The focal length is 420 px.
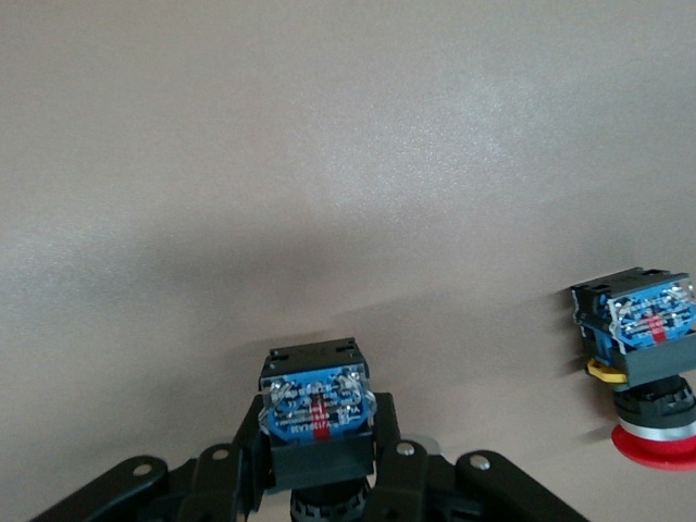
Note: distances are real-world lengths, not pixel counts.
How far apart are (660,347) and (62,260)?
0.812 ft

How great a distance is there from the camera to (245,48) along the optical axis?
0.170 m

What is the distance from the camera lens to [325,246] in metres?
0.182

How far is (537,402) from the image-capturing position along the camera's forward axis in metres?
0.195

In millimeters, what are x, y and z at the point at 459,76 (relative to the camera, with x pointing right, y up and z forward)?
(45, 77, 174)

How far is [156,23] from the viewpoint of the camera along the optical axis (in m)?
0.167

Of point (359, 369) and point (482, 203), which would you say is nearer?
point (359, 369)

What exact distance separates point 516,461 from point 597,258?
102 millimetres

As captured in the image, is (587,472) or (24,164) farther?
(587,472)

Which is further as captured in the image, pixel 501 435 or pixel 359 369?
pixel 501 435

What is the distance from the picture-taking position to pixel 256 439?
0.127 meters

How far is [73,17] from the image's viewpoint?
0.166 meters

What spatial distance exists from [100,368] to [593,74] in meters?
0.248

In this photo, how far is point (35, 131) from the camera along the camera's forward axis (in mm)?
172

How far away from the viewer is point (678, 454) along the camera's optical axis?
0.168 metres

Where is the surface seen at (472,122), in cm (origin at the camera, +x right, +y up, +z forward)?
(5.1, 5.9, 17.7)

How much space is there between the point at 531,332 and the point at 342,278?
0.293 ft

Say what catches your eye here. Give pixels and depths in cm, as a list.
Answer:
- button (318, 419): 12.8 cm
